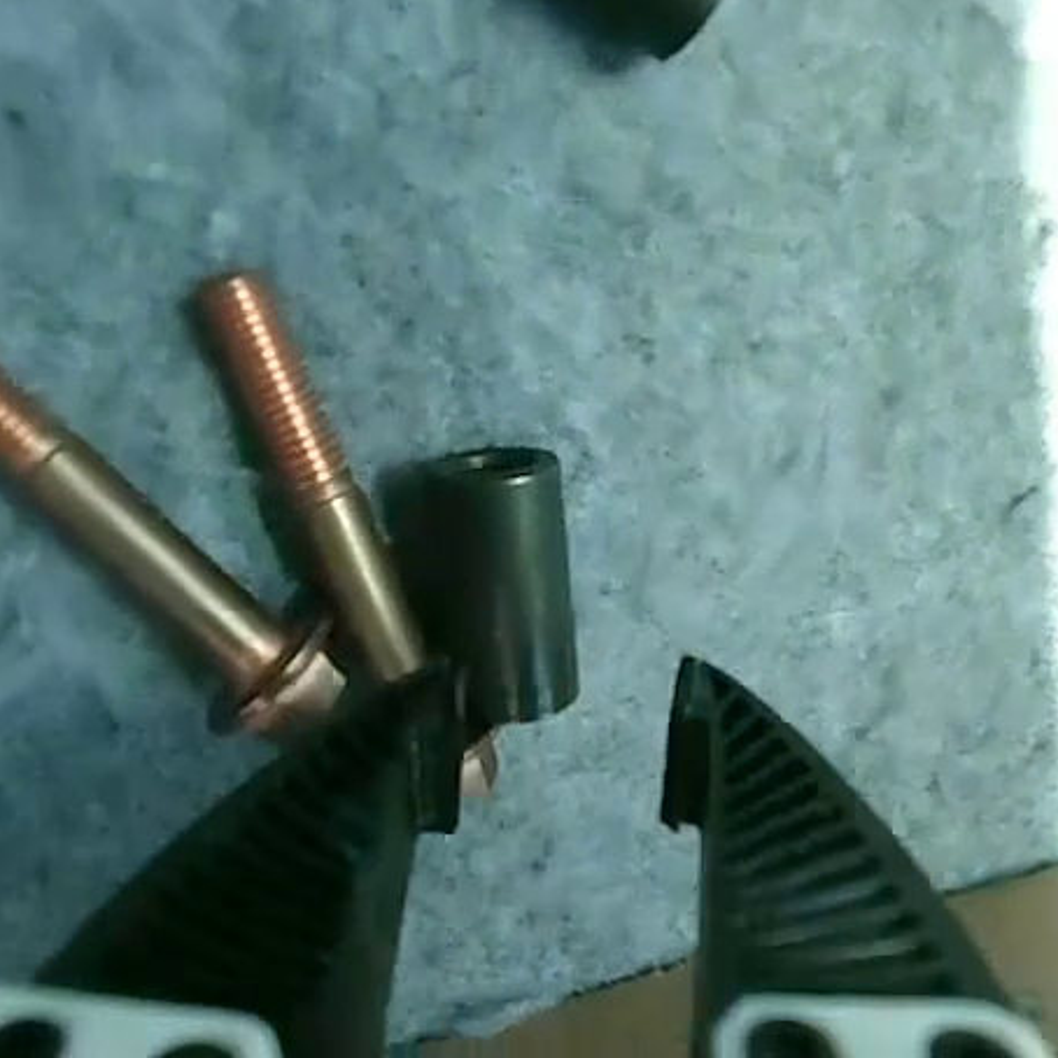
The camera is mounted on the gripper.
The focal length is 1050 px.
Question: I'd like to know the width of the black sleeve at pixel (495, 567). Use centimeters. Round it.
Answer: around 2 centimeters

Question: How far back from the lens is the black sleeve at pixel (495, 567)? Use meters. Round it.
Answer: around 0.13 meters

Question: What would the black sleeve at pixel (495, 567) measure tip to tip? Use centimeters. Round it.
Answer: around 4 centimeters

